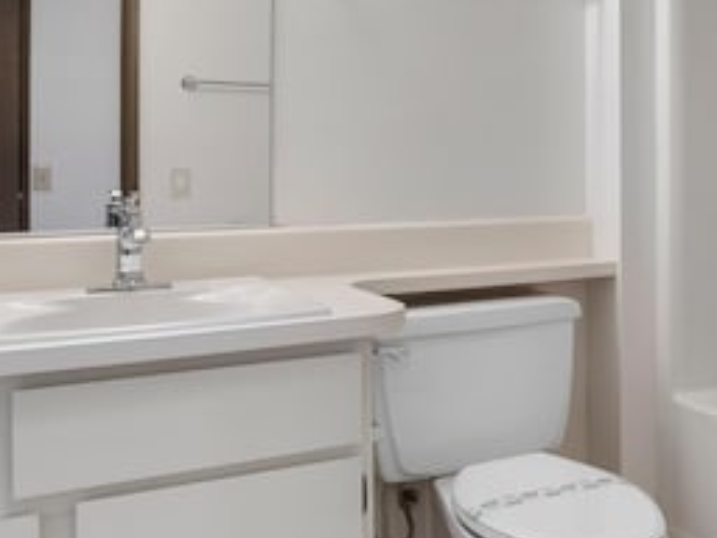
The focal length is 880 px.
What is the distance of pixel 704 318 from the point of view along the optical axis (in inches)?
85.6

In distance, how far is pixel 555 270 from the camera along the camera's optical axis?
6.82ft

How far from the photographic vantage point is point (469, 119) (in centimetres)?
214

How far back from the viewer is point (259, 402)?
1417 mm

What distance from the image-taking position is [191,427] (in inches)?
54.6

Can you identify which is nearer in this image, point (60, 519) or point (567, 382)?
point (60, 519)

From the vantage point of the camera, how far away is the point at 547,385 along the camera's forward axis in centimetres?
191

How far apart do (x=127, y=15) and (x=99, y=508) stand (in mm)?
988

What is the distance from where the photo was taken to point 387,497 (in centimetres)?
207

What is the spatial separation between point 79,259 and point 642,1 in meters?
1.44

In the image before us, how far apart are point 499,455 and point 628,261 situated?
0.62 metres

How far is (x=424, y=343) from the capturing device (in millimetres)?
1797

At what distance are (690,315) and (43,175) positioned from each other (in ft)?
4.94

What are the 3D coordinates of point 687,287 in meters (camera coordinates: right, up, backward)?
(0.84, -0.05, -2.14)

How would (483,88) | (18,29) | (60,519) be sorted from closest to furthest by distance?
1. (60,519)
2. (18,29)
3. (483,88)

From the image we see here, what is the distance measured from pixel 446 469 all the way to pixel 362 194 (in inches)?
25.2

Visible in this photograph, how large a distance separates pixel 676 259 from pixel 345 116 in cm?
89

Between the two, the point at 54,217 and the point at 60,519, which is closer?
the point at 60,519

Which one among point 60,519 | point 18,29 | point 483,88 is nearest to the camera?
point 60,519

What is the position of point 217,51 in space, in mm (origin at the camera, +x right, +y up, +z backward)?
(-289, 464, -1905)

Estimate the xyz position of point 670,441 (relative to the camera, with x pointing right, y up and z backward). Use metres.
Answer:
(0.78, -0.43, -2.14)

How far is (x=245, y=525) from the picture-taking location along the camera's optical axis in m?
1.43
